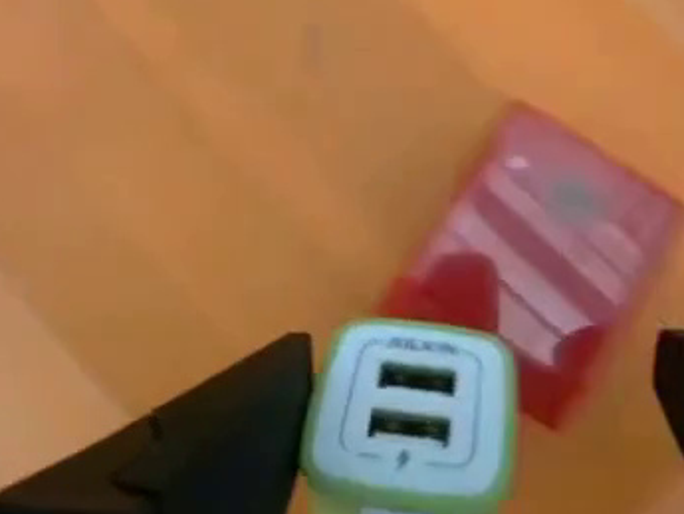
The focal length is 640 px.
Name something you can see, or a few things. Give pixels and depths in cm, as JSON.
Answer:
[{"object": "red block", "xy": [564, 264], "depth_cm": 13.3}, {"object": "green-and-white USB charger cube", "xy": [399, 443], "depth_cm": 9.1}]

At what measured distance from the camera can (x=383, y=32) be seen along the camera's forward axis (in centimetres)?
16.7

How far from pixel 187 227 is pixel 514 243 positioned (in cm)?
8.3

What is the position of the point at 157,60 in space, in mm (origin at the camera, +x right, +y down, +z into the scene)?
(-47, -51, 174)

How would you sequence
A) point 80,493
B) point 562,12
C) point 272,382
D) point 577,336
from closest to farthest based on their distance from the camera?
point 80,493 → point 272,382 → point 577,336 → point 562,12

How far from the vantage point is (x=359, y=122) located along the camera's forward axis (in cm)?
16.5

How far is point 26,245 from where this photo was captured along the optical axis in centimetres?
17.4

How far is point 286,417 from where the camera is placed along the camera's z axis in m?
0.094

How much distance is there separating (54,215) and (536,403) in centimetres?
12.7

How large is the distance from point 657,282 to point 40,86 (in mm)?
166

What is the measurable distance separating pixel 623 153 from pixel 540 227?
0.135 feet

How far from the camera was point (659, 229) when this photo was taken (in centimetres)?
13.1

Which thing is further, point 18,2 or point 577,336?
point 18,2

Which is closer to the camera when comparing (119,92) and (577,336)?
(577,336)

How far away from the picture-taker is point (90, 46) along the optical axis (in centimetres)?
17.6

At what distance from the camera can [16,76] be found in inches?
7.01

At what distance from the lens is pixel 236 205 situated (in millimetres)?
168

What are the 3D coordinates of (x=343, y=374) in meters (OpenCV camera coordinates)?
(0.001, 0.018, 0.098)
